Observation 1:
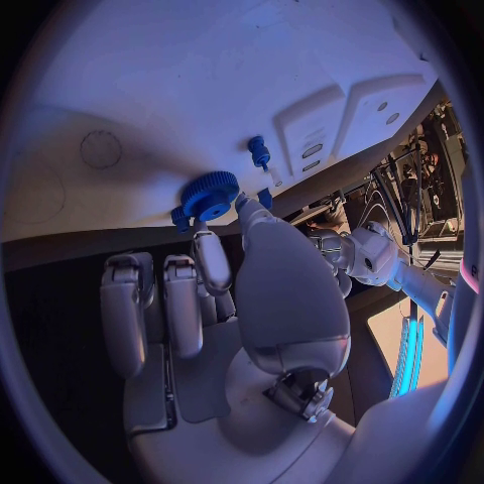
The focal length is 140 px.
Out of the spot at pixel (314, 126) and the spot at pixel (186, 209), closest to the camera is the spot at pixel (314, 126).
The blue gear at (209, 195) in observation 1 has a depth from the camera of 4.7 inches.
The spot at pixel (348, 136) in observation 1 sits 3.9 inches from the camera.
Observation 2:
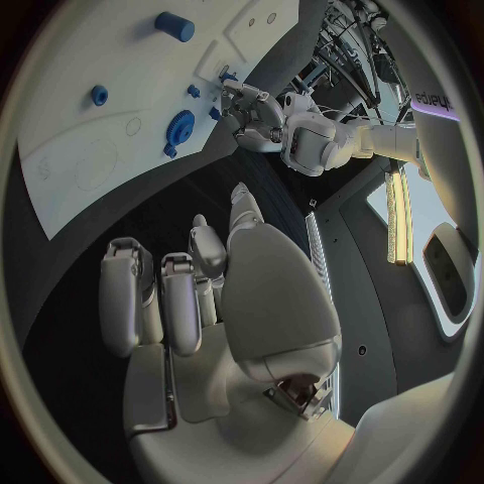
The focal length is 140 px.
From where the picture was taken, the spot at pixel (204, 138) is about 13.1 inches away.
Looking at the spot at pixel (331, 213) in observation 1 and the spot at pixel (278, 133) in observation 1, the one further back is the spot at pixel (331, 213) in observation 1.
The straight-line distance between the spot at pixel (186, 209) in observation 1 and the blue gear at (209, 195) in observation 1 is 1.0 inches.
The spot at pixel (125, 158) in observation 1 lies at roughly 2.2 inches from the camera.
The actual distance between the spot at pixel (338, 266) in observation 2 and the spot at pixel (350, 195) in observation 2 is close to 49.7 inches.
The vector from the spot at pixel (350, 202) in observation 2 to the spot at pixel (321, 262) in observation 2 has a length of 43.8 inches.
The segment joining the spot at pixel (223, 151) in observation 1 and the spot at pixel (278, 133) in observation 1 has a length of 1.8 inches.
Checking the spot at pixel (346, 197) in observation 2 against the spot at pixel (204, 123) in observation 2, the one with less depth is the spot at pixel (204, 123) in observation 2.
